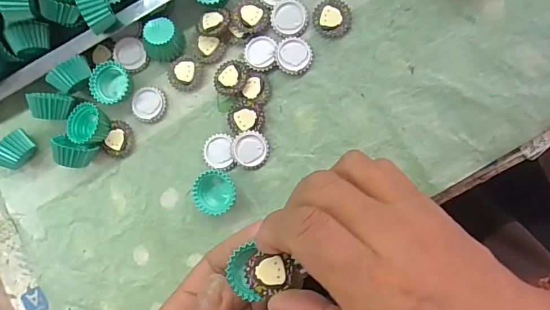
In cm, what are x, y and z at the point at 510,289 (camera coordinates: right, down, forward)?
(10.8, 6.2, 18.5)

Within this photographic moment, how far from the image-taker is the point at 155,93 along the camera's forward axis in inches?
12.41

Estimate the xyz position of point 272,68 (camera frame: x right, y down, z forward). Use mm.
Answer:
(-2, -66, 305)

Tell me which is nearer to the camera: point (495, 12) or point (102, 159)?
point (495, 12)

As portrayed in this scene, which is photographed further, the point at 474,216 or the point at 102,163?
the point at 474,216

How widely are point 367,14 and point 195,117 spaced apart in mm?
153

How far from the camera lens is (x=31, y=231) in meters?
0.33

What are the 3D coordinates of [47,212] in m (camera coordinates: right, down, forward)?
(-0.184, 0.047, 0.326)

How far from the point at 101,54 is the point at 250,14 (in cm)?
12.8

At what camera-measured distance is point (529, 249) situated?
350 mm

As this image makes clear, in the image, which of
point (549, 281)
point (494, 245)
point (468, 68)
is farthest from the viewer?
point (494, 245)

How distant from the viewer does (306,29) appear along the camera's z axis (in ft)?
1.00

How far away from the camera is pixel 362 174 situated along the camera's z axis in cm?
19.8

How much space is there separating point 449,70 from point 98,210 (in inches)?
11.33

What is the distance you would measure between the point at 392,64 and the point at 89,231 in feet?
0.88

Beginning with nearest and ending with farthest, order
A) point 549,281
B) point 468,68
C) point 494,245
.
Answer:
point 549,281 → point 468,68 → point 494,245

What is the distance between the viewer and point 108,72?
0.32 metres

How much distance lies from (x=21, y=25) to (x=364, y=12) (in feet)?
0.86

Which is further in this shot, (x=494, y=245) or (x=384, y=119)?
(x=494, y=245)

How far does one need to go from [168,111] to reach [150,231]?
0.10 meters

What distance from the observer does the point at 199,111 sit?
1.035 ft

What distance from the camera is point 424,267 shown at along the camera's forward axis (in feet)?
0.54

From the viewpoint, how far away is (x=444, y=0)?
0.966 feet
